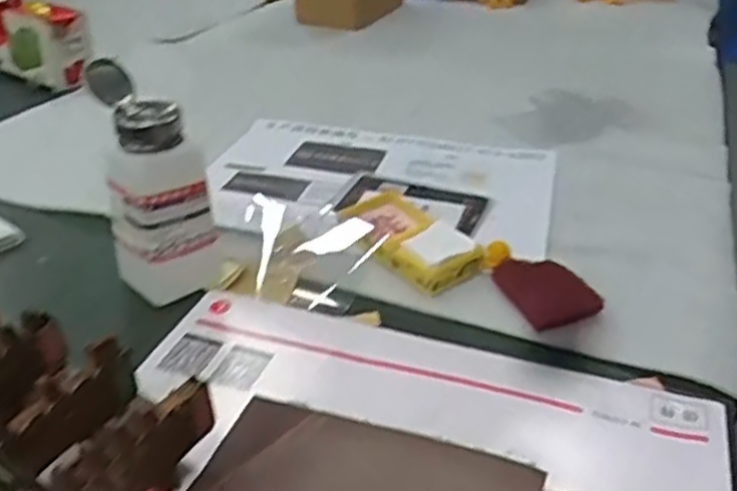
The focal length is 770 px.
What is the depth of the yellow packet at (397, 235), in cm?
56.4
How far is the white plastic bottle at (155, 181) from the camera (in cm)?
49.1
